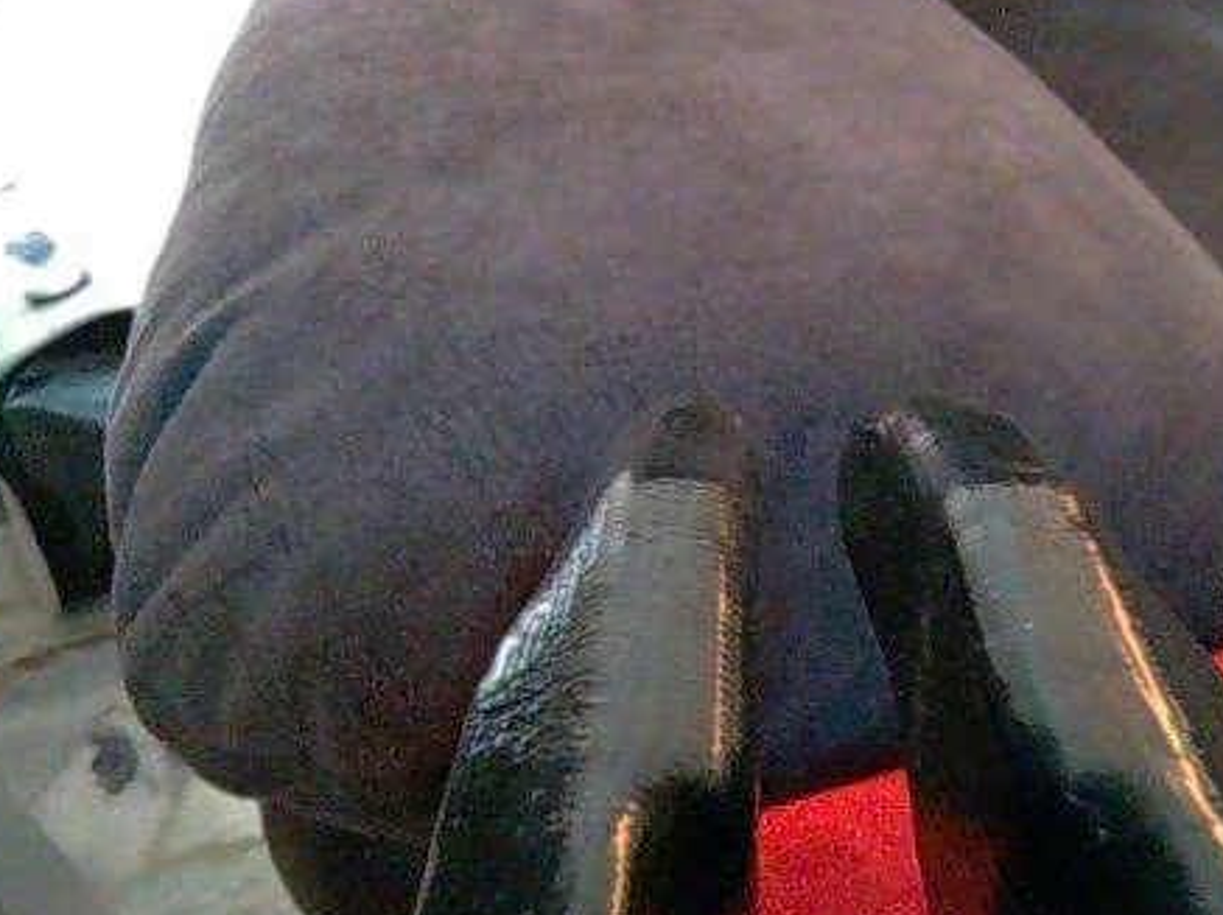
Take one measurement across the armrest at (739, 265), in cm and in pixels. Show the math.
True size ≈ 22.0 cm
Edges: (133, 344), (1162, 210)
Apparent size = √((1162 − 133)² + (344 − 210)²) = 1038 px
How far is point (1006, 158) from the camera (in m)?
0.236
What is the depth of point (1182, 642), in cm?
6.5
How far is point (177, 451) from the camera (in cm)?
18.8
